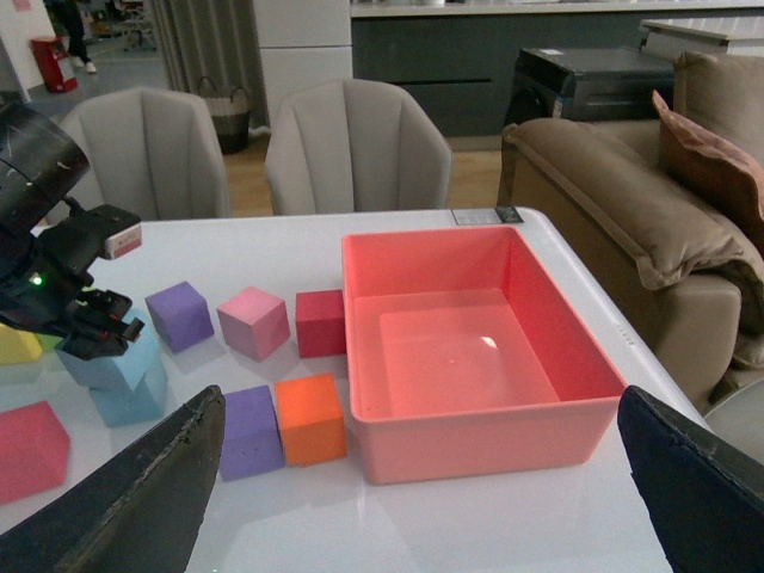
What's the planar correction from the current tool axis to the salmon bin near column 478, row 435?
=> Right by 0.073 metres / down by 0.239 metres.
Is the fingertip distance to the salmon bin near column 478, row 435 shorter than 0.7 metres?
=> Yes.
